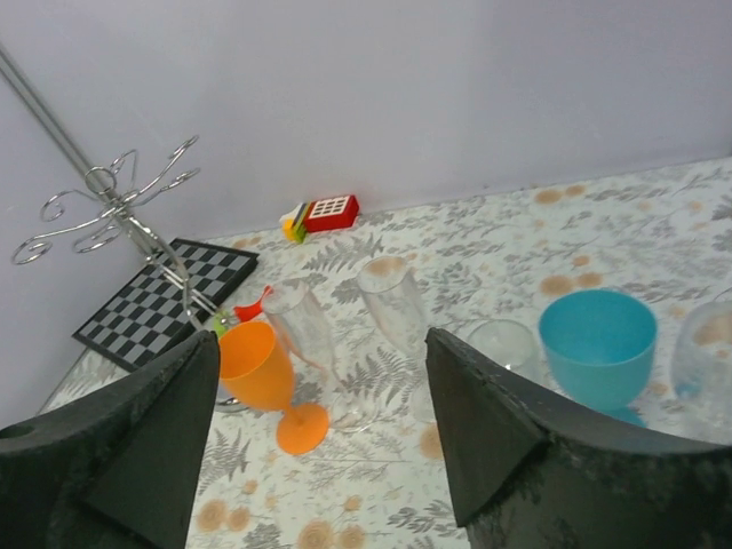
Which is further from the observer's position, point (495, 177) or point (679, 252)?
point (495, 177)

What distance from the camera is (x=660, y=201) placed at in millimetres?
724

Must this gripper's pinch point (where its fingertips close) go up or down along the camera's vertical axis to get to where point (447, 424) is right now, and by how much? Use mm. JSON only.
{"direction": "down", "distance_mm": 19}

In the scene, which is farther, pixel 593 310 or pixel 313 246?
pixel 313 246

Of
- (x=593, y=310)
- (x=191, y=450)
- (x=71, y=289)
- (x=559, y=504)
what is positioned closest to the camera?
(x=559, y=504)

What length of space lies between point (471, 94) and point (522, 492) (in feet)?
2.56

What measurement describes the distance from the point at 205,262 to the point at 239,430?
0.44m

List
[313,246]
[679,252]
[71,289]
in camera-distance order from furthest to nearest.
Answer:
[71,289] → [313,246] → [679,252]

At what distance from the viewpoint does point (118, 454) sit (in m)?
0.08

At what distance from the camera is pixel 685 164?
767 mm

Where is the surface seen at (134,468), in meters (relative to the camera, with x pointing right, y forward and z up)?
(-0.041, 0.084, -0.034)

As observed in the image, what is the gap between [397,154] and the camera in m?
0.89

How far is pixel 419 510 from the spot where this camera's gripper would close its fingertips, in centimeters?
43.0

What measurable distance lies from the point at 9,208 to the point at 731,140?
123.5cm

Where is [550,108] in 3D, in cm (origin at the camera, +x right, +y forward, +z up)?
(27.6, 77.2, 25.1)

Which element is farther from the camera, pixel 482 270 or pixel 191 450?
pixel 482 270

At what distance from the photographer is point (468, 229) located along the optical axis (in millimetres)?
823

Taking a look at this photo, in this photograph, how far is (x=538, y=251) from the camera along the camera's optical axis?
2.406 feet

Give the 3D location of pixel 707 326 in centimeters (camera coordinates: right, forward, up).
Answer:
(24.3, 37.2, -3.7)

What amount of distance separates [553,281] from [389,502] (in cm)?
35.8

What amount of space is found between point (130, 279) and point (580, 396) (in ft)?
3.50

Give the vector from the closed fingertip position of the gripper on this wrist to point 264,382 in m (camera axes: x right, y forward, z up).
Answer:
(-0.095, 0.372, -0.095)

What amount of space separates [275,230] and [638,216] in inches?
25.87

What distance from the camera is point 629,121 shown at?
76.3 centimetres

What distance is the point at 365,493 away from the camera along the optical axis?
1.778ft

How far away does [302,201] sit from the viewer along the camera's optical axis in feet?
3.31

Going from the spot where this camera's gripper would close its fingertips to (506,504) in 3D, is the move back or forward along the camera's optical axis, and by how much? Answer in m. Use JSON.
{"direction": "back", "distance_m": 0.059}
